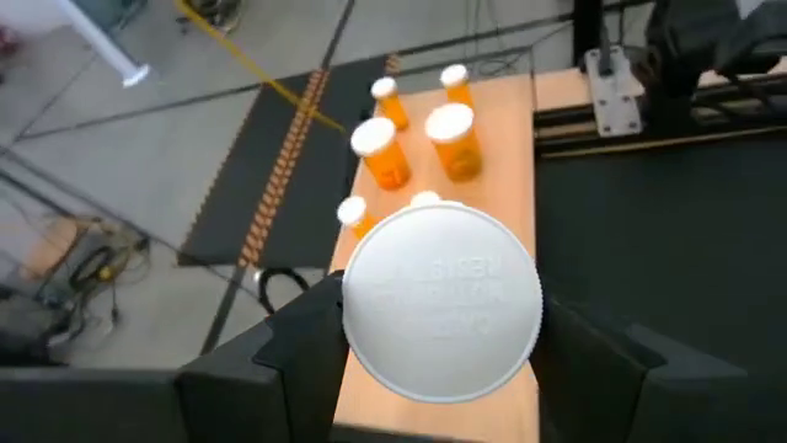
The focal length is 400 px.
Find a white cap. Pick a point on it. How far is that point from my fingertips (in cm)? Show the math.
Where the fingertips would meet: at (433, 295), depth ≈ 11.0 cm
White cap: at (449, 121), depth ≈ 37.0 cm
Ahead = object depth − fingertip depth = 37.0 − 11.0 = 26.0 cm
Right of the fingertips ≈ 3.9 cm
Down from the fingertips ≈ -11.6 cm
Total distance = √(ahead² + right² + down²) = √(26.0² + 3.9² + (-11.6)²) = 28.7 cm
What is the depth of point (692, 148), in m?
0.495
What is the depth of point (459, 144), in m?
0.366
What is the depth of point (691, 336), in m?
0.386
